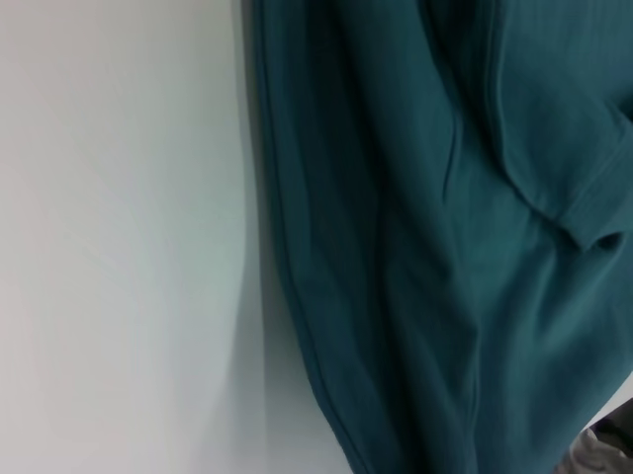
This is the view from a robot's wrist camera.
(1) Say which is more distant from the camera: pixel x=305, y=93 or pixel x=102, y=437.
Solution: Pixel x=305, y=93
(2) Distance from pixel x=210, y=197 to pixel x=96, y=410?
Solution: About 6.9 centimeters
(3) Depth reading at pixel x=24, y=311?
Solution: About 15.2 centimeters
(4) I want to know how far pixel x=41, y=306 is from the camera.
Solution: About 15.4 centimeters
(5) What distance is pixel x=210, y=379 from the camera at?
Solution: About 19.0 centimeters
